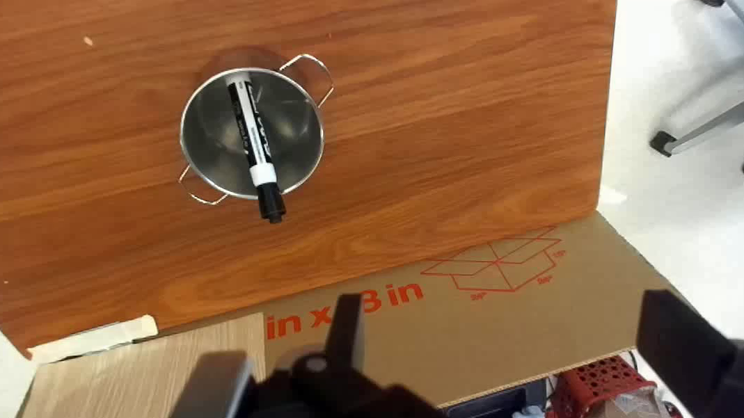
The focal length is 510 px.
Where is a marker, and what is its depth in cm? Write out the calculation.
Pixel: (249, 122)
Edges: (236, 73), (276, 223)
Span in the image = √((276 - 236)² + (223 - 73)²) = 155 px
Physical span ≈ 11.2 cm
Distance = focal length × physical span / span in the image = 510 × 11.2 / 155 = 36.9 cm
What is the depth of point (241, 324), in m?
0.49
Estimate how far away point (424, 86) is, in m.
0.42
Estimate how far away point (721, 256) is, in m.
1.70
